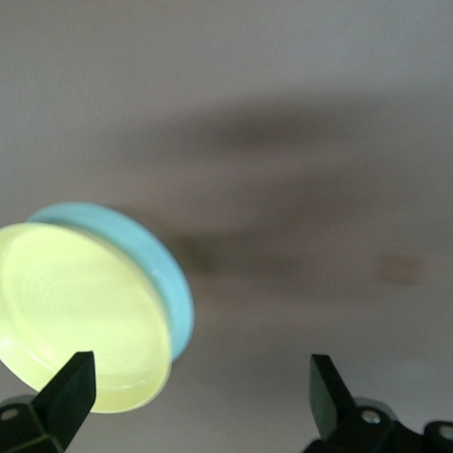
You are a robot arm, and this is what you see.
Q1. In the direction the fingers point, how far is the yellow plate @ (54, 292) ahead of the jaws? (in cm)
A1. 13

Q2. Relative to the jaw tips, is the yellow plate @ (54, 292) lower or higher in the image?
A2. higher

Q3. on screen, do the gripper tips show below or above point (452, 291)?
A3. below

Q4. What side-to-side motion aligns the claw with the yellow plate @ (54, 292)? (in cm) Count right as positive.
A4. -13

